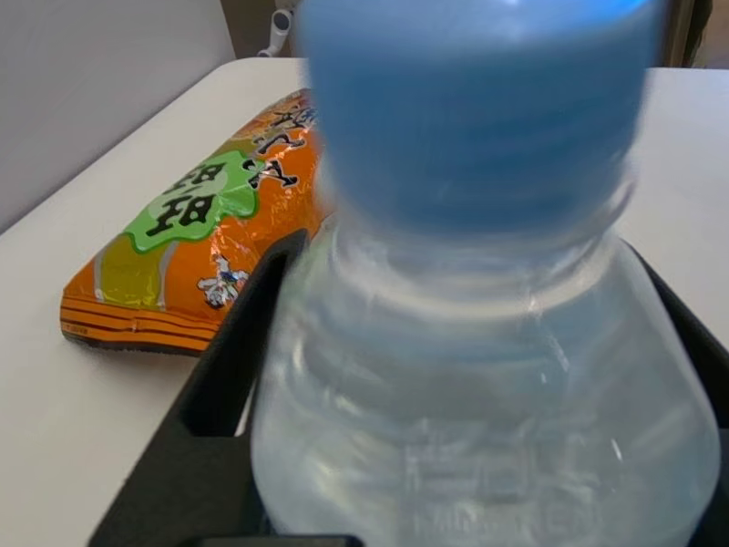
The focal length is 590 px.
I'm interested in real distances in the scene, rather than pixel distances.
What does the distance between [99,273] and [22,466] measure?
3.27 inches

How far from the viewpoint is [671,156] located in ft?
1.095

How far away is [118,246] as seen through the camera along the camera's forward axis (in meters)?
0.268

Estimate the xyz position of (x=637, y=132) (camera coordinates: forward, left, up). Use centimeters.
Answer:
(36.3, -17.5, 9.0)

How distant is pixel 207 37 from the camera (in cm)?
52.5

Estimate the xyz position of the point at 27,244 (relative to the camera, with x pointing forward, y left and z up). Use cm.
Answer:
(35.9, 19.7, 1.7)

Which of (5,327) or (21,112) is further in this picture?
(21,112)

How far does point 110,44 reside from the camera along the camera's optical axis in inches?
16.94

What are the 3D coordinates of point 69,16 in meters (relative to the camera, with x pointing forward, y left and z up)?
(0.397, 0.192, 0.168)

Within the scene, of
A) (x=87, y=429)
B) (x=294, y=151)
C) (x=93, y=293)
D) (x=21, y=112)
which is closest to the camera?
(x=87, y=429)

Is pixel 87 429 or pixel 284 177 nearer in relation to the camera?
pixel 87 429

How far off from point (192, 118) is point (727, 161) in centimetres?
37.1

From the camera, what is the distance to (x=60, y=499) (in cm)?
22.2

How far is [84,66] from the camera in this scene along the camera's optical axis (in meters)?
0.413

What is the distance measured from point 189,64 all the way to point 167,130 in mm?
92

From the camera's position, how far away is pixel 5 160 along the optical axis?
1.212ft

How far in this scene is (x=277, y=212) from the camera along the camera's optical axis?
0.275 m

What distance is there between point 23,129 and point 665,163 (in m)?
0.389

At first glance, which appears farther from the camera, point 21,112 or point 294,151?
point 21,112

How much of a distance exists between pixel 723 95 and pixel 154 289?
37.8cm

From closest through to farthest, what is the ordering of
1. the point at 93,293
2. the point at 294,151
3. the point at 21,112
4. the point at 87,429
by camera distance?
the point at 87,429 < the point at 93,293 < the point at 294,151 < the point at 21,112

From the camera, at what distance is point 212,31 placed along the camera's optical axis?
0.532 m

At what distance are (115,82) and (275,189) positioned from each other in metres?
0.231
